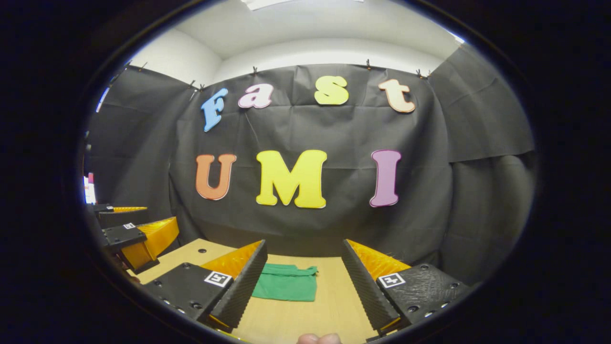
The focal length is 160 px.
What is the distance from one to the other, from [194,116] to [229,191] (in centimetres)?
78.2

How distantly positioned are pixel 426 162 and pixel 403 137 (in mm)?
214

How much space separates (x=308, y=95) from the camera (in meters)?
0.81

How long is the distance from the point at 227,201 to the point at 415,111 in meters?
1.26

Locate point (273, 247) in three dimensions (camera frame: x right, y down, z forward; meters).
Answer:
(-0.180, 0.438, 0.731)

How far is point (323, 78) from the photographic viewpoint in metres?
0.82

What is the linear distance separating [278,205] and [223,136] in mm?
585

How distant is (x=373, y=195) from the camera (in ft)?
2.23

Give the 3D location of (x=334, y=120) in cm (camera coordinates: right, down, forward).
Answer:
(15.5, -34.5, 77.3)

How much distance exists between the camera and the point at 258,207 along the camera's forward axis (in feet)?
2.41

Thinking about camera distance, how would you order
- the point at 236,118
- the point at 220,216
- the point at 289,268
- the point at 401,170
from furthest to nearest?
1. the point at 236,118
2. the point at 220,216
3. the point at 401,170
4. the point at 289,268

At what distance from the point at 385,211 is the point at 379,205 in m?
0.06

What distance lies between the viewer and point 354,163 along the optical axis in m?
0.71

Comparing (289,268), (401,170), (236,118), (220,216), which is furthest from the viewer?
(236,118)

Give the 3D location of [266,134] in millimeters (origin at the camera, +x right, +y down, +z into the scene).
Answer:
(-219, -258, 780)

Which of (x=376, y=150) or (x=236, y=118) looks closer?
(x=376, y=150)

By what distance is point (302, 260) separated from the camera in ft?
2.31

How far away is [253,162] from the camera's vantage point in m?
0.77

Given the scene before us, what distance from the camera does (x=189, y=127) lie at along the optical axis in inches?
32.80

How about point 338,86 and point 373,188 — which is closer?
point 373,188

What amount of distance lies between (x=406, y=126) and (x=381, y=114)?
167mm

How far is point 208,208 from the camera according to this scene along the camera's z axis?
29.54 inches

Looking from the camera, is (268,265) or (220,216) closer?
(268,265)
